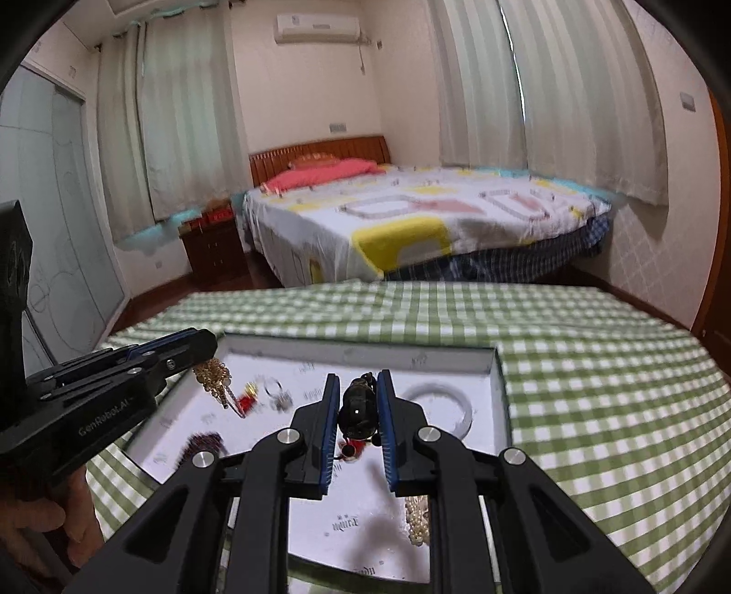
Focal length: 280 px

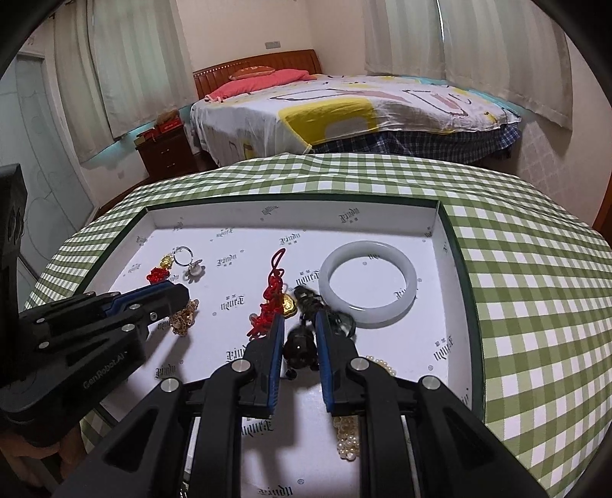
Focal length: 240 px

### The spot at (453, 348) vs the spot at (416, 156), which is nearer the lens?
The nearer one is the spot at (453, 348).

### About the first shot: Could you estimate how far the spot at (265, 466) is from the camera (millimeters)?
That's 61 mm.

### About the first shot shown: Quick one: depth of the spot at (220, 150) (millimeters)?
Looks like 1836 mm.

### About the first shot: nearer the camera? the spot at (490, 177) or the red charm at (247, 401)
Looks like the red charm at (247, 401).

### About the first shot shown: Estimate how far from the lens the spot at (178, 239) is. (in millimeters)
Around 2026 mm.

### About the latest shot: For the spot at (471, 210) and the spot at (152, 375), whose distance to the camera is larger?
The spot at (471, 210) sits farther back.

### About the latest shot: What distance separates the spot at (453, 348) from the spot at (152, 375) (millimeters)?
~200 mm

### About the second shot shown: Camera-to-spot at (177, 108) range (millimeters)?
About 1630 mm.

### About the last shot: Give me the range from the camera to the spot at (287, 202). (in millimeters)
Close to 202 mm.

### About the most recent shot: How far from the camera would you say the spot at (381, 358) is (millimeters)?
Approximately 122 mm.

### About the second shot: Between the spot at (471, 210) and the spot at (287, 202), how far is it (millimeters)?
Around 191 mm, point to point.

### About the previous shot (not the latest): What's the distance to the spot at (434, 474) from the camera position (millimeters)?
Close to 62 mm.

